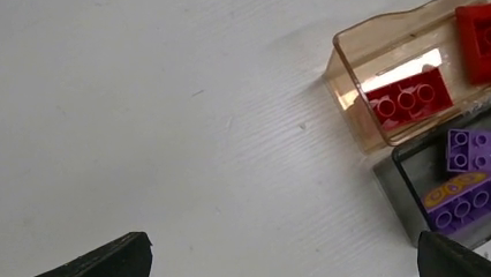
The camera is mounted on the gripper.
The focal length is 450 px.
1. Distance the end effector must still advance to draw even with the purple brick near (468, 197)?
A. 0.226 m
B. 0.113 m
C. 0.057 m
D. 0.451 m
B. 0.113 m
2. What side-to-side motion aligns the claw with the purple brick near (468, 197)?
A. 0.125 m right
B. 0.125 m left
A. 0.125 m right
